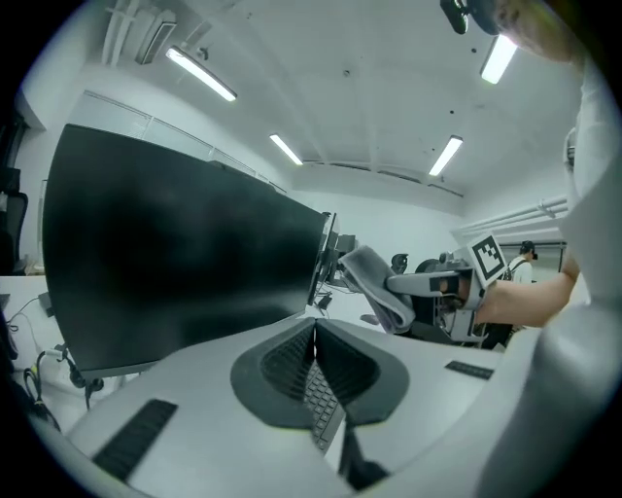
The spot at (220, 289) — depth (feet)? Answer in JSON.
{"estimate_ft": 0.7}
The spot at (346, 179) — depth (feet)? Answer in JSON.
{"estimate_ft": 13.1}
The spot at (293, 265) — depth (feet)? Answer in JSON.
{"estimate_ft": 1.2}
The spot at (271, 330) — depth (feet)? Answer in JSON.
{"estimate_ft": 0.3}
The spot at (397, 165) — depth (feet)? Answer in JSON.
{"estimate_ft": 10.5}
